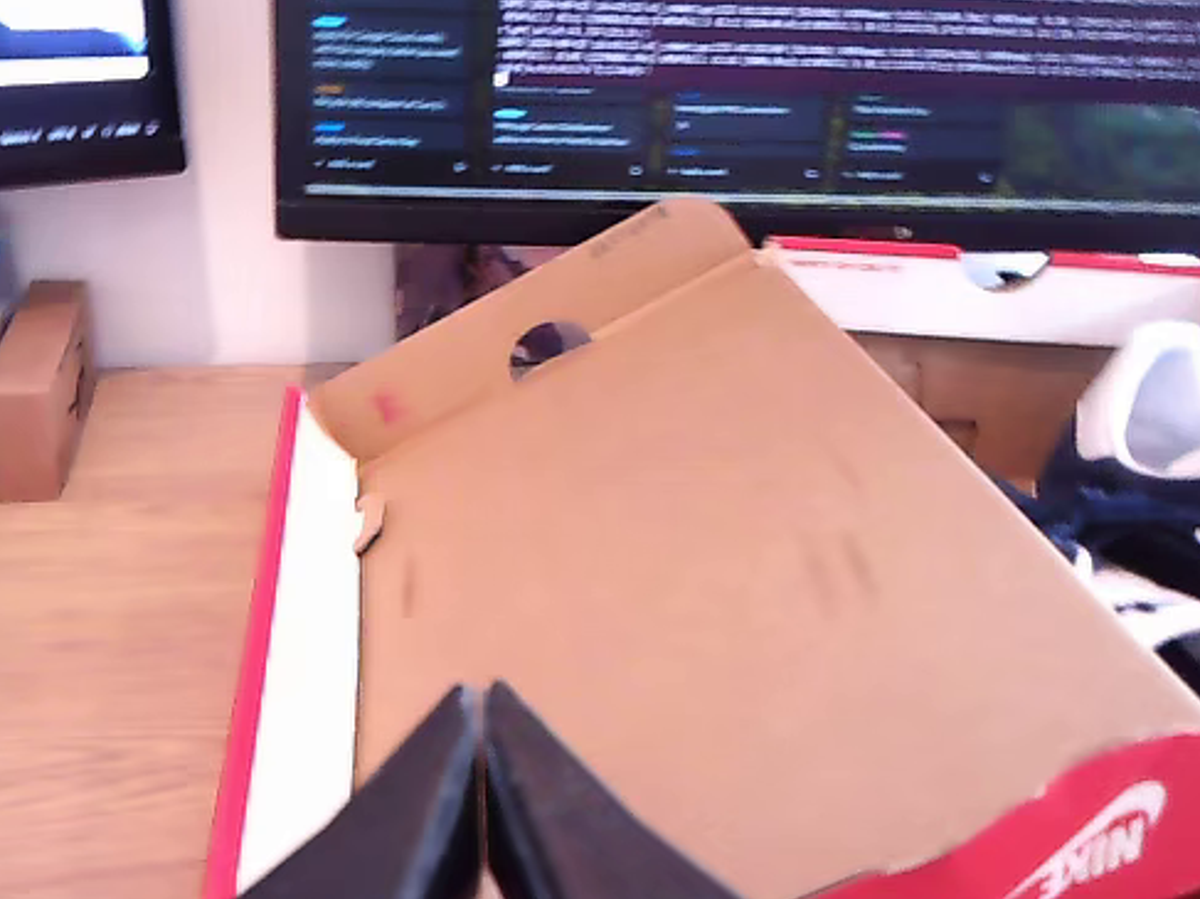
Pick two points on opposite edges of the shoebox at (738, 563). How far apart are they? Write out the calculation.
Physical size ≈ 24.0 cm
Opposite edges: (264, 551), (1070, 573)
Apparent size = √((1070 - 264)² + (573 - 551)²) = 806 px
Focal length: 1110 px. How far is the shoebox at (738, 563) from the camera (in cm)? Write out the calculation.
Distance = focal length · physical size / apparent size = 1110 · 24.0 / 806 = 33.1 cm
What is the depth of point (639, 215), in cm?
47.1
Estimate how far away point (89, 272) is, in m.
0.617
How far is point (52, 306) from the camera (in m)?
0.576
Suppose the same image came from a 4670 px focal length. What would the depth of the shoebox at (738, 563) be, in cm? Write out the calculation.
Distance = focal length · physical size / apparent size = 4670 · 24.0 / 806 = 139.1 cm
